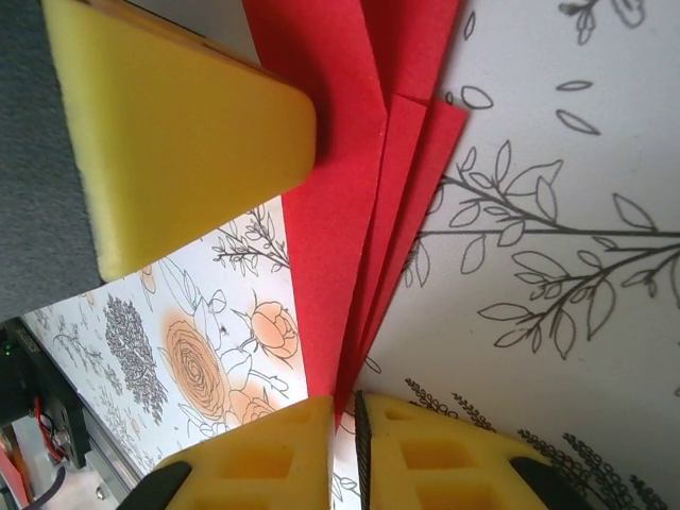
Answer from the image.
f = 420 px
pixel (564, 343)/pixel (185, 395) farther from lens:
pixel (185, 395)
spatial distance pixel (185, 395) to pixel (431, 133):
14.4 cm
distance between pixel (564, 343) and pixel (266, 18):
7.5 cm
